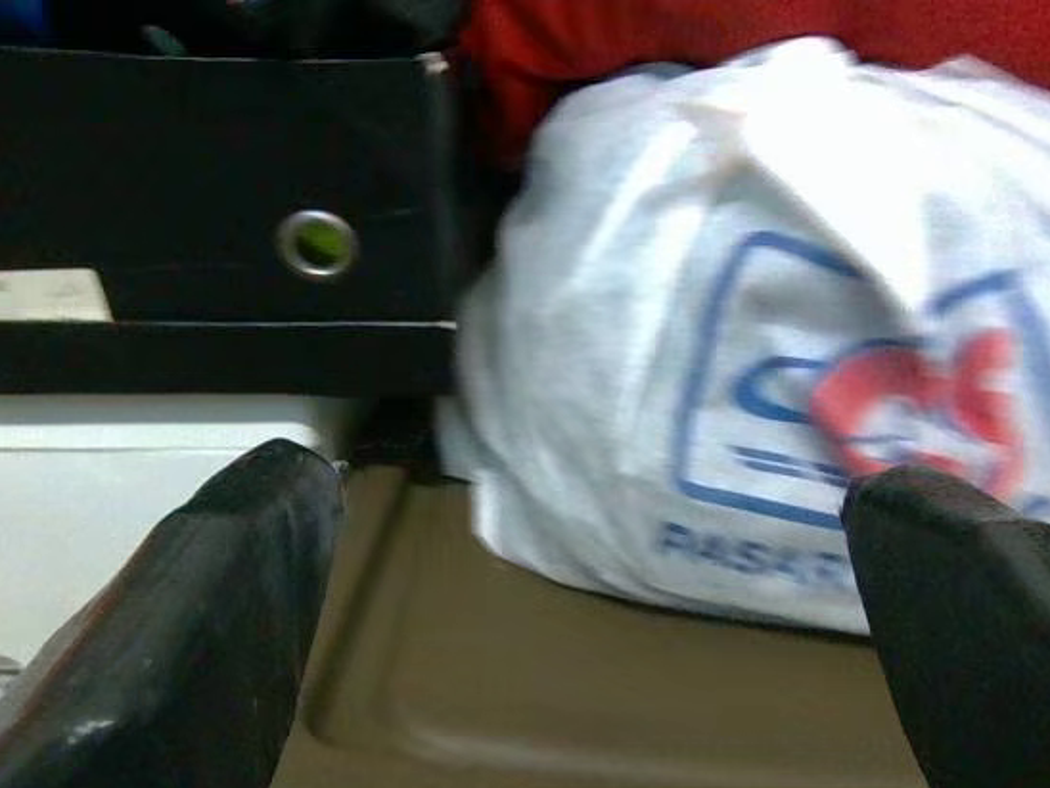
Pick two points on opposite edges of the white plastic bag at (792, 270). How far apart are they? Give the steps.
Physical span ≈ 22.8 cm
Endpoints: (792, 41), (792, 624)
Span in pixels = 624 - 41 = 583 px
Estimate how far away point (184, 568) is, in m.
0.065
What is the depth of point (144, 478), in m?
0.333
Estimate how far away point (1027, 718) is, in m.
0.066
